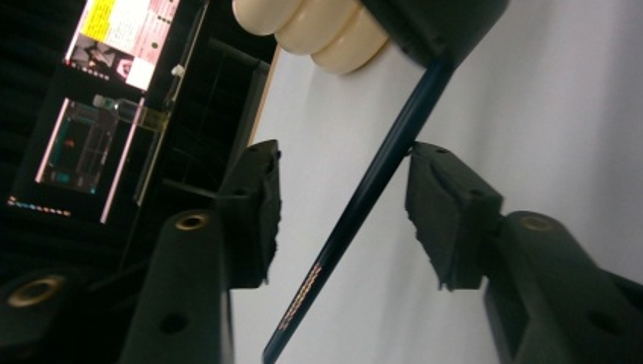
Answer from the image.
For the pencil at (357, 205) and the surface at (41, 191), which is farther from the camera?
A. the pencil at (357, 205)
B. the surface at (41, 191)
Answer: B.
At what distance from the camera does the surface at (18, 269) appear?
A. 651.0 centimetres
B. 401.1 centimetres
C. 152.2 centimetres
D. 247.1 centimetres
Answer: C.
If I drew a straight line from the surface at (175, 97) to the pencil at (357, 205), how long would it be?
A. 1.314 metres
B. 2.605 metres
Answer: A.
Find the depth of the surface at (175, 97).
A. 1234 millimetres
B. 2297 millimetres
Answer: A.
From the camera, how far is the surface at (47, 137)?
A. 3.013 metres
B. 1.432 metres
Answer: B.
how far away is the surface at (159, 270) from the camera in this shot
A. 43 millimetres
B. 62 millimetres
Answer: B.
